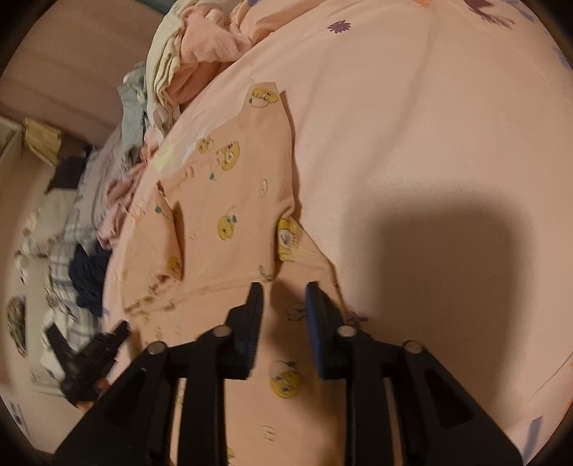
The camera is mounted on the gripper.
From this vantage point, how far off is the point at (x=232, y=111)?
8.7 inches.

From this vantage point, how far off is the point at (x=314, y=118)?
5.5 inches.

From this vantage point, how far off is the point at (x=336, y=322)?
3.2 inches.

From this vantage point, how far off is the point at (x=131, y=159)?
17.7 inches.

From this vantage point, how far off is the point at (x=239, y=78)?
9.4 inches.

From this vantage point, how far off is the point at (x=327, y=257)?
4.3 inches.

